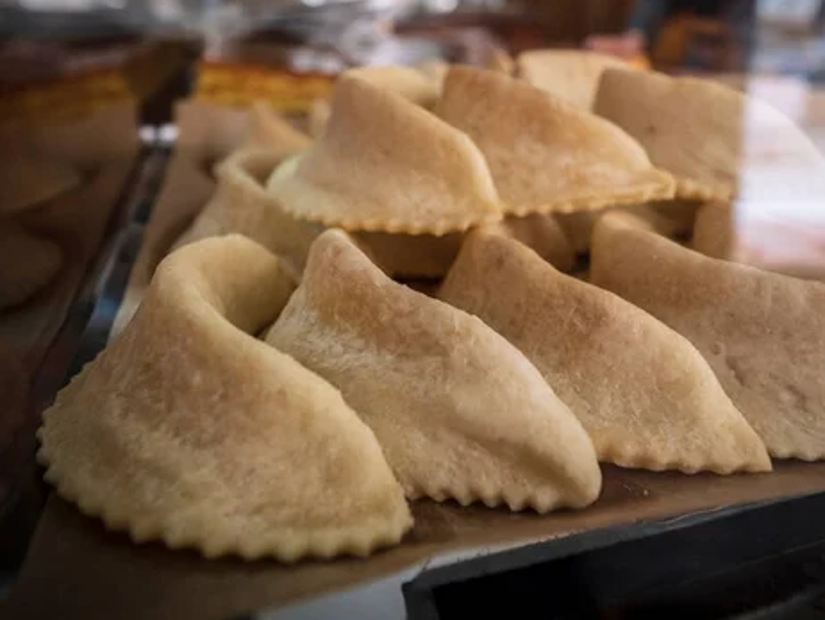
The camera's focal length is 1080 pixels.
How wide does the crescent-shaped pastry located at (218,426) measure? Tell me briefly.
Around 9.5 centimetres across.
